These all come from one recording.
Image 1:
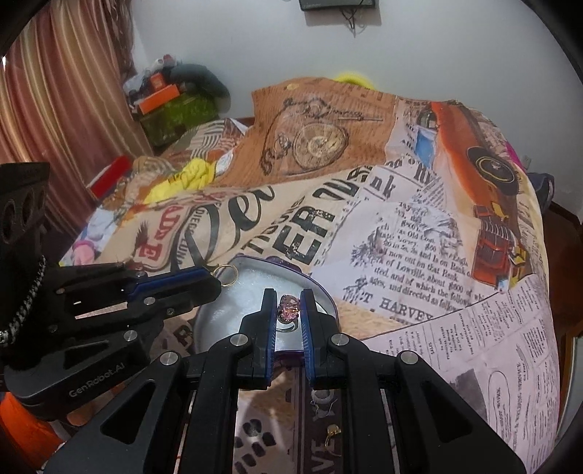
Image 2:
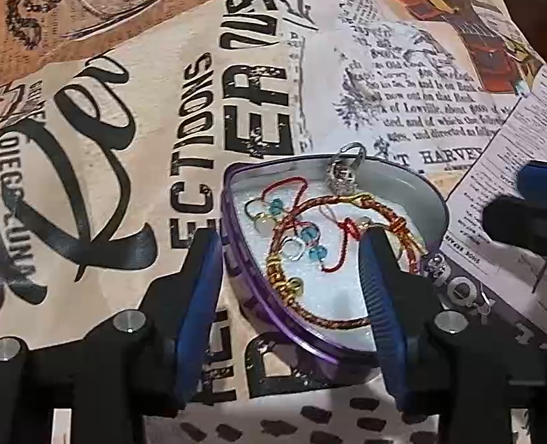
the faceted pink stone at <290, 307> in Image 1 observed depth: 0.123 m
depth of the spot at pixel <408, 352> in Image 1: 0.066 m
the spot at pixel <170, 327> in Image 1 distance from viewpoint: 0.184 m
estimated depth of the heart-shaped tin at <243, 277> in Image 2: 0.170 m
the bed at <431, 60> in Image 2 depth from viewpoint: 0.290 m
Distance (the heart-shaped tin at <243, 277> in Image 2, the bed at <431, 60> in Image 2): 0.226 m
